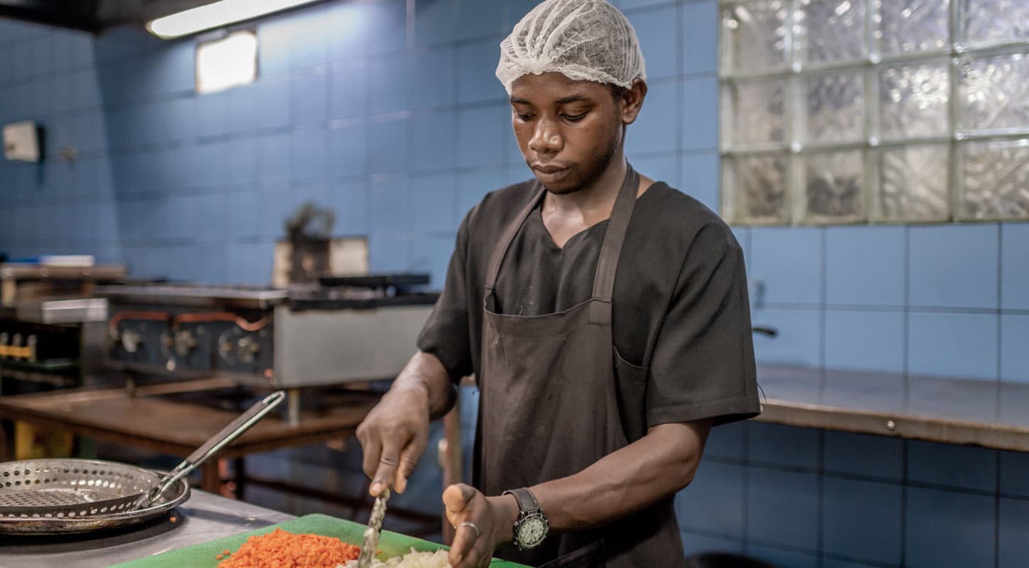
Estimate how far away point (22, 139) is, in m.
5.422
